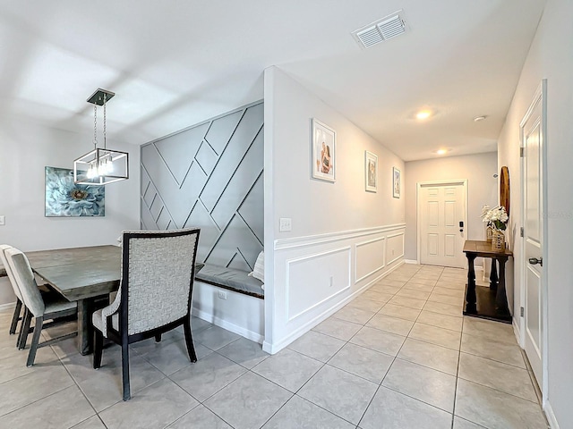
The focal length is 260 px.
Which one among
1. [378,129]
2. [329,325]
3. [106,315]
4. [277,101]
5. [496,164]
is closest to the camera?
[106,315]

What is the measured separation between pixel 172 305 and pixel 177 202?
2340mm

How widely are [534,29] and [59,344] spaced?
14.8ft

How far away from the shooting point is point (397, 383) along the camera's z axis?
1835mm

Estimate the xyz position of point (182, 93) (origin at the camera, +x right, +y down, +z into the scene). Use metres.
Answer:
(-1.11, -1.29, 2.79)

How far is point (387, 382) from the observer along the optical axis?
72.7 inches

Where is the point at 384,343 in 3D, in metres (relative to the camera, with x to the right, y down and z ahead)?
(0.90, 1.18, 2.40)

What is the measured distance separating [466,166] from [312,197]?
4525 millimetres

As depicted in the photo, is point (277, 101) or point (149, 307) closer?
point (149, 307)

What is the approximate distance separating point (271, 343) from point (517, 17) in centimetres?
294

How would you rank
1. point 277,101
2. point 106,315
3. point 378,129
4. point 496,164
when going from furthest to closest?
point 496,164 > point 378,129 > point 277,101 > point 106,315

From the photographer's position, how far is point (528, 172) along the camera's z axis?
214cm

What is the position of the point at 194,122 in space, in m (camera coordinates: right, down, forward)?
(-1.29, -1.29, 3.70)

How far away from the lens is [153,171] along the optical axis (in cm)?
446

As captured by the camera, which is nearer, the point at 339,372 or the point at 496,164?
the point at 339,372

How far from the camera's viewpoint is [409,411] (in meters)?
1.58

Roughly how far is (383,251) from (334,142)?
8.21ft

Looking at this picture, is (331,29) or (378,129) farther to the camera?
(378,129)

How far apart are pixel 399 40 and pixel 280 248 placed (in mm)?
1854

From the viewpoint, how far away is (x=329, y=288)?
3.05m

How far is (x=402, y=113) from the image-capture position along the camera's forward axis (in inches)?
130

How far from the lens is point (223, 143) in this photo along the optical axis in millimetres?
3412

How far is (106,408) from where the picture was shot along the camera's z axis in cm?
160
